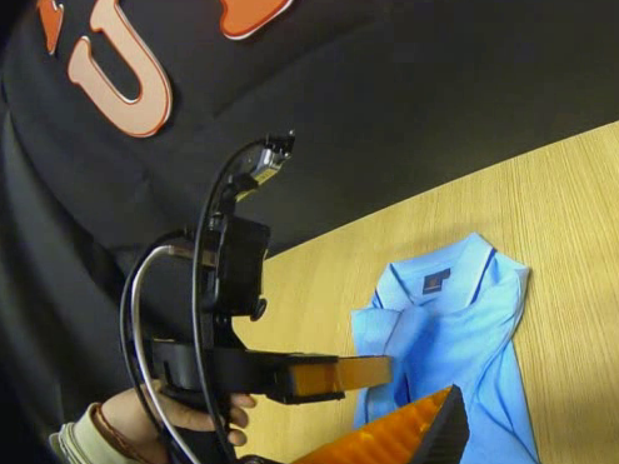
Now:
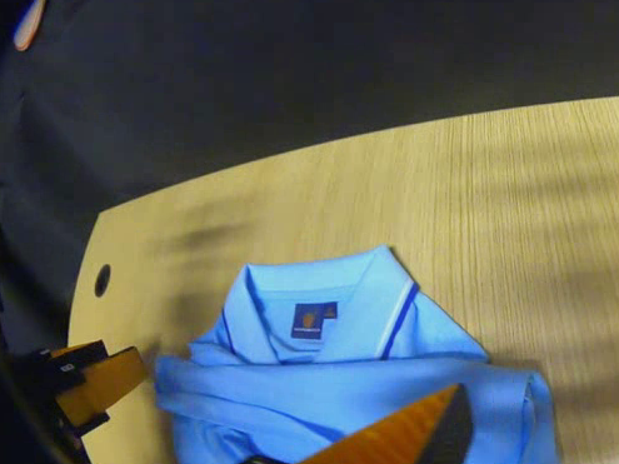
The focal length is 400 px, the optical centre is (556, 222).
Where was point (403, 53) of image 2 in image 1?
[460, 126]
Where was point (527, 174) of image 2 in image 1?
[549, 182]
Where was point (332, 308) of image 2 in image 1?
[444, 271]
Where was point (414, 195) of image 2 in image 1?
[486, 206]
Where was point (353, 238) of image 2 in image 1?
[453, 235]
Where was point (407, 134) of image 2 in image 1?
[475, 174]
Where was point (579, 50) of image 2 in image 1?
[561, 103]
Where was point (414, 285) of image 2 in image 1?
[490, 249]
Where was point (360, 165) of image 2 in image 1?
[450, 197]
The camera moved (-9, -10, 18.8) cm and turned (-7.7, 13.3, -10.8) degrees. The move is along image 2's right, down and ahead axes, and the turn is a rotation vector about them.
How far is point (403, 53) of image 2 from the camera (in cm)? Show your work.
Same point in image 1: (460, 126)
Lens distortion: too large to triangulate
Depth ~ 27.1 cm
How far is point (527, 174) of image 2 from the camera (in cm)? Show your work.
Same point in image 1: (549, 182)
Lens distortion: too large to triangulate
Depth ~ 32.2 cm
